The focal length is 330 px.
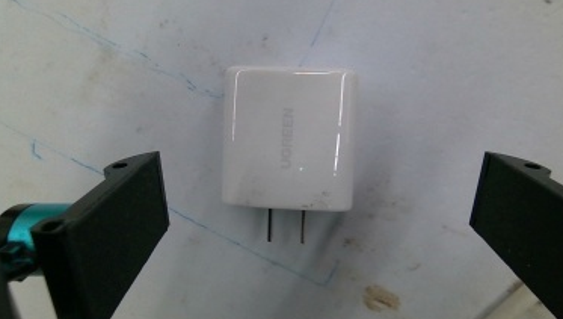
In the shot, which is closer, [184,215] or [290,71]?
[290,71]

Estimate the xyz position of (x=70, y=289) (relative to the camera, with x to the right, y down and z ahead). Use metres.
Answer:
(-0.040, 0.024, 0.062)

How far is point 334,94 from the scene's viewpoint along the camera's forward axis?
4.40 inches

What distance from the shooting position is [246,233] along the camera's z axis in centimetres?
14.4

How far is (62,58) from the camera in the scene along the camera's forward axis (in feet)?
0.48

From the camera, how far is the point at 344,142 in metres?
0.11

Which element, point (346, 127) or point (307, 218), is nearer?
point (346, 127)

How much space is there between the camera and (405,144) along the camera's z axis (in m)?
0.14

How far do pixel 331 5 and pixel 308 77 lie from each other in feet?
0.14

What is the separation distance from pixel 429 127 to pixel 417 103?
1.1 cm

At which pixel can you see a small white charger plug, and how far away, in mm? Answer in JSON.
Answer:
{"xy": [289, 139], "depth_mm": 113}

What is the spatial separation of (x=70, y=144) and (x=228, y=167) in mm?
84

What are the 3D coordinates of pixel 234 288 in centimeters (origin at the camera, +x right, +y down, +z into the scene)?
(-2.1, 5.7, 14.6)

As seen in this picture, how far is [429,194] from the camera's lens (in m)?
0.14

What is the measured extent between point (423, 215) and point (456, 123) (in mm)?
40

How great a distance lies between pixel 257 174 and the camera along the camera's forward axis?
11.4 cm

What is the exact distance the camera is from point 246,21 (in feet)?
0.45
